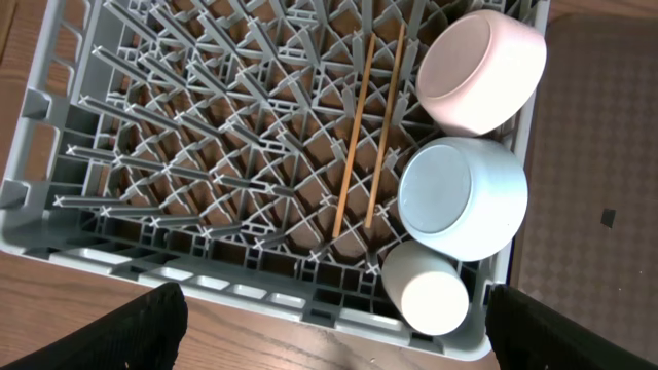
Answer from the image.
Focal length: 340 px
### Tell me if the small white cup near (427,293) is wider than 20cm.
No.

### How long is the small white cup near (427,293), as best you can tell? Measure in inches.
3.8in.

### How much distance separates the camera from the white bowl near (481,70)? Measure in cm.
27.2cm.

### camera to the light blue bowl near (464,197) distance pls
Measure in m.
0.270m.

